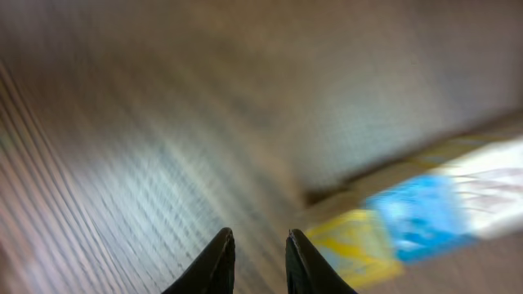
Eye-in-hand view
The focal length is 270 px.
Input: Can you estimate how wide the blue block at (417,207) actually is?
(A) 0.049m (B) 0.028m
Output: B
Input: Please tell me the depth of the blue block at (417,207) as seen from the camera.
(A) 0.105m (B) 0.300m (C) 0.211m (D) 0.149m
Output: A
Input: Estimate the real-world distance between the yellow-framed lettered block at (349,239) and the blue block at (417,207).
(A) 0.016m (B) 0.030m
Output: B
